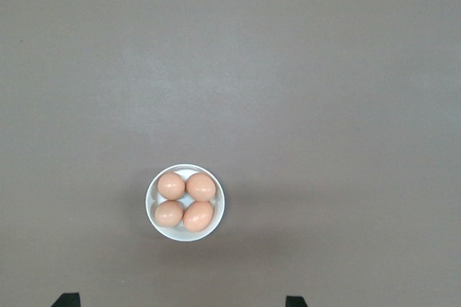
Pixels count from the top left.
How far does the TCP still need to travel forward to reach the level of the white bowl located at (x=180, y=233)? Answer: 0.373m.
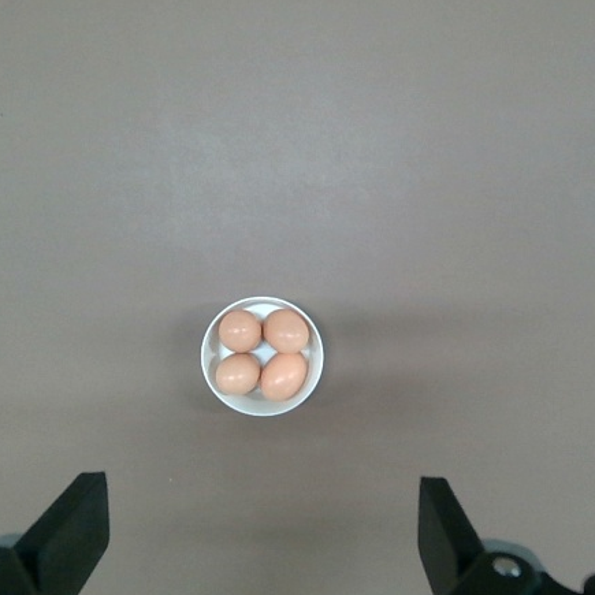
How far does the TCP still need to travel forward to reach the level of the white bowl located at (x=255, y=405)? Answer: 0.357m.
